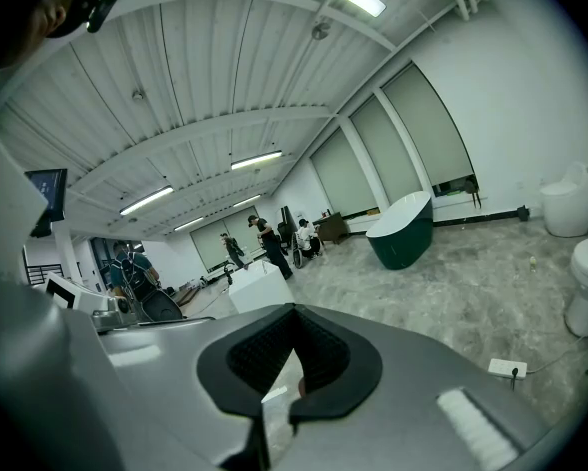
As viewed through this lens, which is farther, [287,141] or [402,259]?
[287,141]

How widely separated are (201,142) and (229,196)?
3027mm

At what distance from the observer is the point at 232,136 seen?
2.283 metres

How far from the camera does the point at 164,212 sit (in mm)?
3595

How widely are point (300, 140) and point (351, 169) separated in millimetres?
1540

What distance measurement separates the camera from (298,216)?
570.3 cm

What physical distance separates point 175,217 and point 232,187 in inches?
89.02

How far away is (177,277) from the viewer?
484.5cm

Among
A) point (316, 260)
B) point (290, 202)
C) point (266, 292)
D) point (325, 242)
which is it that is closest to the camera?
point (266, 292)

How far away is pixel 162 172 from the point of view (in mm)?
2122

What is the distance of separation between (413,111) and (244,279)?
3686 mm

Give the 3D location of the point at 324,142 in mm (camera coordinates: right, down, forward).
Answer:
(775, -2372, 3431)

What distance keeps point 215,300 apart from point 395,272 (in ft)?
13.104

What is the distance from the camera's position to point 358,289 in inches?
65.61

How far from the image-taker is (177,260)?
15.619 feet

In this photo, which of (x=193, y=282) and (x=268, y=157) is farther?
(x=193, y=282)

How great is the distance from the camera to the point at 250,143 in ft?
9.008

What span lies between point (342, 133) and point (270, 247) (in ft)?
9.722

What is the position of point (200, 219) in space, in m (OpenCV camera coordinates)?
(-3.245, -0.540, 4.746)

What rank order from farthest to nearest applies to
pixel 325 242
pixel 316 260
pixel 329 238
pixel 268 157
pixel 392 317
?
pixel 325 242, pixel 329 238, pixel 316 260, pixel 268 157, pixel 392 317

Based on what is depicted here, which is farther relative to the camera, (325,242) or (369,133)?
(325,242)

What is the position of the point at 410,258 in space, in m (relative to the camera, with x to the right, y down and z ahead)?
(1.380, 0.282, 1.520)

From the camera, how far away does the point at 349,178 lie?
3.343 metres
